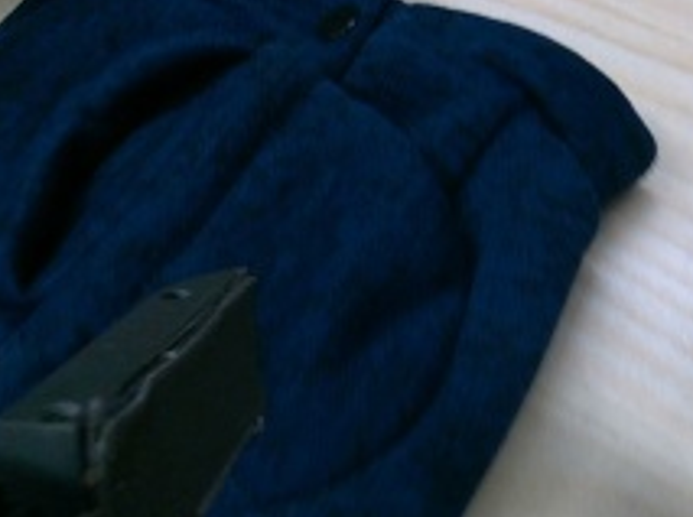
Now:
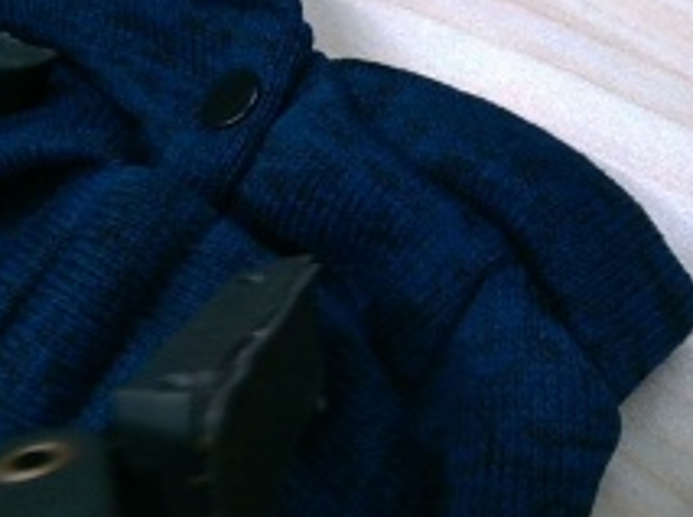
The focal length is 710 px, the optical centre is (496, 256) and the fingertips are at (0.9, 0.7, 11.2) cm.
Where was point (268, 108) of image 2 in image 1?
[363, 27]
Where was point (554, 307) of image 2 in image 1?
[558, 130]
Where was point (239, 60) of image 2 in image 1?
out of view
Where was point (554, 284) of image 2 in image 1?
[557, 117]
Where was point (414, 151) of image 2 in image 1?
[467, 47]
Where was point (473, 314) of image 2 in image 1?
[503, 134]
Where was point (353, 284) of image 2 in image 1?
[421, 122]
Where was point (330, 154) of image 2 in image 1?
[409, 46]
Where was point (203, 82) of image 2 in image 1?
[318, 14]
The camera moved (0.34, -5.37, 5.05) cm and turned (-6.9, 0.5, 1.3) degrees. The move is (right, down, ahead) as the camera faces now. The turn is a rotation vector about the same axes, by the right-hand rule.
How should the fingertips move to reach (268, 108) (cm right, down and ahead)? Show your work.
Match in image 1: (363, 27)
Lens distortion: small
Corrected for the turn = (363, 27) rotated by (6.9, -0.5, -1.3) degrees = (344, -69)
Disparity in y = -69 − 108 = -177 px
Pixels from centre = -69 − 256 = -325 px
Depth = (focal length × move down − pixels from centre × move ahead) ÷ disparity = (710 × (-5.37) − (-325) × 5.05) ÷ (-177) = (-3812.7 − (-1641.25)) ÷ (-177) = -2171.45 ÷ (-177) = 12.3 cm
Right of the camera = (x − centre x) × depth ÷ focal length = (268 − 496) × 12.3 ÷ 710 = -3.9 cm
Down from the camera = (y − centre y) × depth ÷ focal length = (108 − 256) × 12.3 ÷ 710 = -2.6 cm
From the fingertips = (right, down, depth) − fingertips = (-3.9, -2.6, 12.3) − (0.9, 0.7, 11.2) = (-4.8, -3.3, 1.1) cm
Is that point where the fingertips would close? no
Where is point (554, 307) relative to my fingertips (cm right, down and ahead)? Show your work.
Match in image 1: (558, 130)
Lens distortion: small
Corrected for the turn = (558, 130) rotated by (6.9, -0.5, -1.3) degrees = (550, 38)
Disparity in y = 38 − 307 = -269 px
Pixels from centre = 38 − 256 = -218 px
Depth = (focal length × move down − pixels from centre × move ahead) ÷ disparity = (710 × (-5.37) − (-218) × 5.05) ÷ (-269) = (-3812.7 − (-1100.9)) ÷ (-269) = -2711.8 ÷ (-269) = 10.1 cm
Right of the camera = (x − centre x) × depth ÷ focal length = (554 − 496) × 10.1 ÷ 710 = 0.8 cm
Down from the camera = (y − centre y) × depth ÷ focal length = (307 − 256) × 10.1 ÷ 710 = 0.7 cm
From the fingertips = (right, down, depth) − fingertips = (0.8, 0.7, 10.1) − (0.9, 0.7, 11.2) = (-0.1, 0.0, -1.1) cm
Is that point where the fingertips would close? yes
